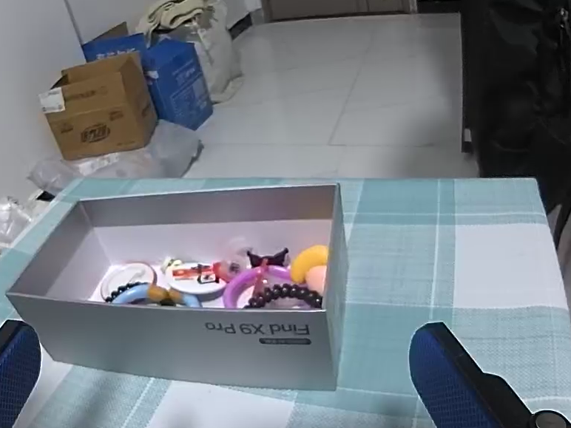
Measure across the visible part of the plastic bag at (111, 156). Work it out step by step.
Physical size ≈ 48.8 cm
Edge pixels: (34, 168), (200, 144)
Size in pixels = √((200 - 34)² + (168 - 144)²) = 168 px
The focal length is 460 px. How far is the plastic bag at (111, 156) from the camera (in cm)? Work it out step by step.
Depth = focal length · physical size / size in pixels = 460 · 48.8 / 168 = 133.6 cm
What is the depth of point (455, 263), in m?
0.255
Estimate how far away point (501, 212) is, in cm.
27.7
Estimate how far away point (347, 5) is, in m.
2.291
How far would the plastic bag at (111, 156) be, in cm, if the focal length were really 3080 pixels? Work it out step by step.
Depth = focal length · physical size / size in pixels = 3080 · 48.8 / 168 = 894.7 cm
